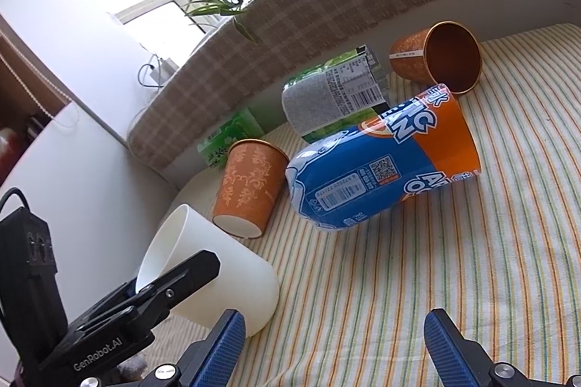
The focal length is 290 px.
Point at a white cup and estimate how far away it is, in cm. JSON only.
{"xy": [245, 285], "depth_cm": 19.1}
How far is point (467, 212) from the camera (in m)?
0.17
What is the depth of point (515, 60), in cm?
21.8
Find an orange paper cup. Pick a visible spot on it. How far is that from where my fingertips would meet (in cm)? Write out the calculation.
Where the fingertips would meet: pixel (336, 315), depth ≈ 12.9 cm
Orange paper cup: pixel (255, 168), depth ≈ 26.8 cm
Forward = object depth - fingertip depth = 26.8 - 12.9 = 13.9 cm
Right of the fingertips ≈ -7.8 cm
Down from the fingertips ≈ -10.2 cm
Total distance = √(forward² + right² + down²) = √(13.9² + (-7.8)² + (-10.2)²) = 18.9 cm
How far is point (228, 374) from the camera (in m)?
0.09
